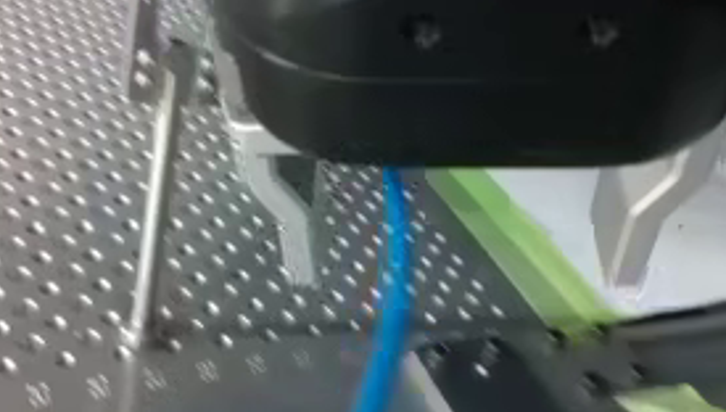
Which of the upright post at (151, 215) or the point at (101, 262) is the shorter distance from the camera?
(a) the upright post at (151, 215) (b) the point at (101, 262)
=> (a)
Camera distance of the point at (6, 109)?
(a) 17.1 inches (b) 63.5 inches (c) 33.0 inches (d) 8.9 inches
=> (a)
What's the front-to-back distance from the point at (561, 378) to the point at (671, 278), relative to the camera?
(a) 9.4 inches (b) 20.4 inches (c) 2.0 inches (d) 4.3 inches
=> (d)
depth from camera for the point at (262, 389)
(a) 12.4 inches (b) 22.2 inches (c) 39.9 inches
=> (a)
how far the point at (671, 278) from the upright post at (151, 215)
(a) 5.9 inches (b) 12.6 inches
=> (b)
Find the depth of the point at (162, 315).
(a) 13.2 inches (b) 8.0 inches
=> (a)
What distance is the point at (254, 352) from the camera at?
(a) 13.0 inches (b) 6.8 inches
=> (a)
